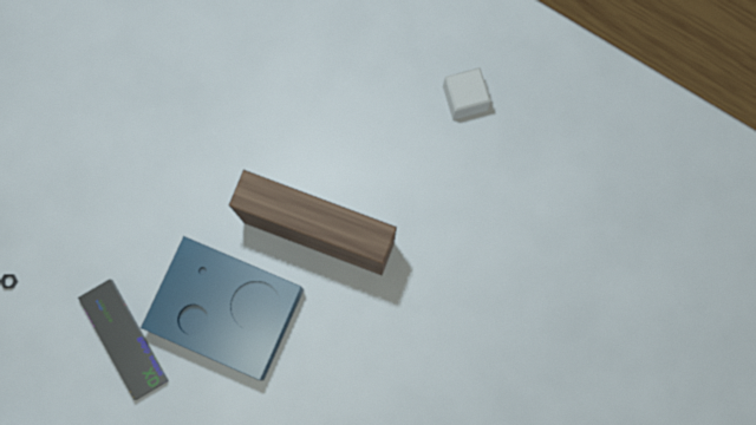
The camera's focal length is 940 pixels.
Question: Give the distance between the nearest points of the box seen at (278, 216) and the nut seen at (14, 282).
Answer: roughly 6.1 inches

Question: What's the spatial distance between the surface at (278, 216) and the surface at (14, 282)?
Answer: roughly 7.7 inches

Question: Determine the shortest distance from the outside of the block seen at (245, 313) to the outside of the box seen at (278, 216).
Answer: roughly 1.0 inches

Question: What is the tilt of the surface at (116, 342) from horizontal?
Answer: roughly 0 degrees

